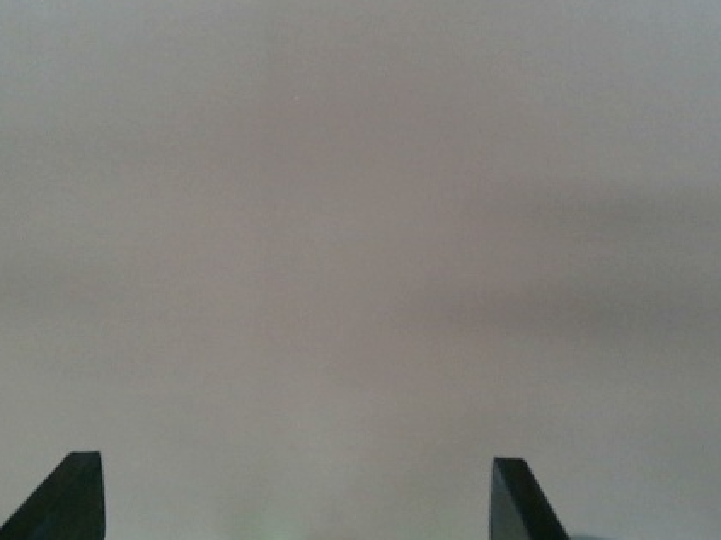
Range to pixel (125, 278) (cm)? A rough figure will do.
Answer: approximately 60 cm
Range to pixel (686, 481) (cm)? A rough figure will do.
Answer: approximately 68 cm
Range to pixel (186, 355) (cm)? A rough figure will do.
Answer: approximately 63 cm
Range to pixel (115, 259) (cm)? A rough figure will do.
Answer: approximately 59 cm
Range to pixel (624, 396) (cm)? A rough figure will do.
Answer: approximately 64 cm
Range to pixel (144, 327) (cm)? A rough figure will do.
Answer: approximately 62 cm
